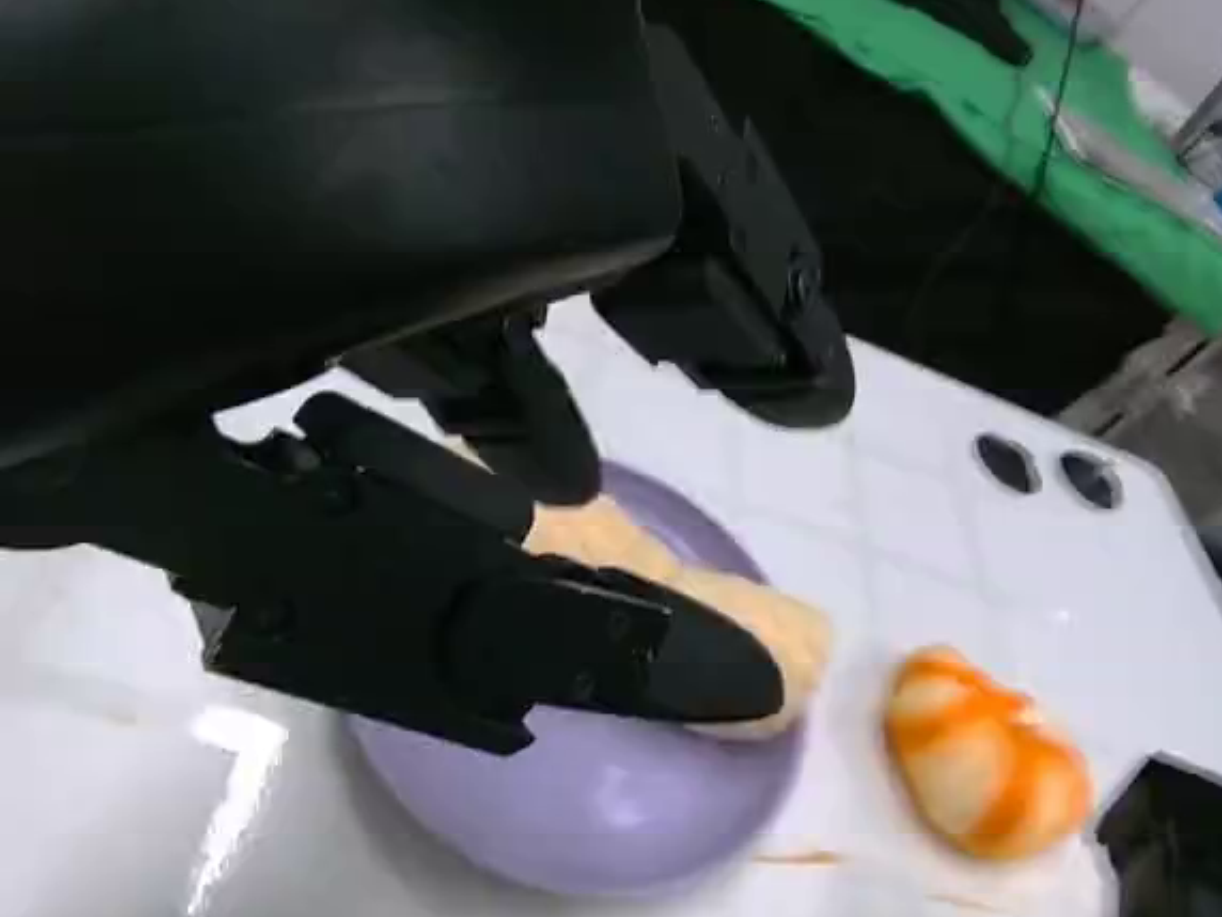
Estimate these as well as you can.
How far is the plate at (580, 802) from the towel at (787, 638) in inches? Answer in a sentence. Going straight from the plate to the towel covers 4.2 inches.
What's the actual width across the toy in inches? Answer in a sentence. Edge to edge, the toy spans 4.0 inches.
